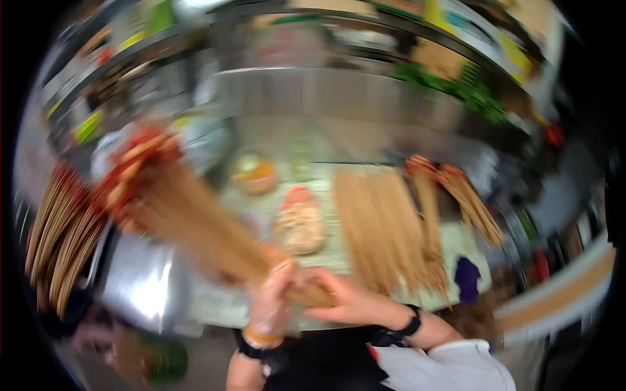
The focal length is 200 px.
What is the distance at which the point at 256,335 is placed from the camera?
22.5 centimetres

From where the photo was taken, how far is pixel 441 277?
463mm

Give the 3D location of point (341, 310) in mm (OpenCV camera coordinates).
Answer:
(34, 160, 250)

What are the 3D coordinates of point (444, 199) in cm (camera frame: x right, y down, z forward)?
(47.6, 0.6, 63.8)

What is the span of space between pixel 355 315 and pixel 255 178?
48.0 centimetres

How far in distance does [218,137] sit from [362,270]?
20.74 inches

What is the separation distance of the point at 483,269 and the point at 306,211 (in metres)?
0.620

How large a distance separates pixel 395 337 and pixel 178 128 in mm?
711

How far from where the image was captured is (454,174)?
0.669 meters

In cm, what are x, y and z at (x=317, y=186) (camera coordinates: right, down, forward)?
(0.3, -3.7, 65.3)

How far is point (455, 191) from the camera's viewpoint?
62.2cm

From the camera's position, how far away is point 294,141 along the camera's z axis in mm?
625

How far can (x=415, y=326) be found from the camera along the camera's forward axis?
0.253m

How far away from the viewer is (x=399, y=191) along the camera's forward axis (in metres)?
0.631

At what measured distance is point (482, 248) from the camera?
511 millimetres

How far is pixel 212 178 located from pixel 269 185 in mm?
183

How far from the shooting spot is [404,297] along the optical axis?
0.435m
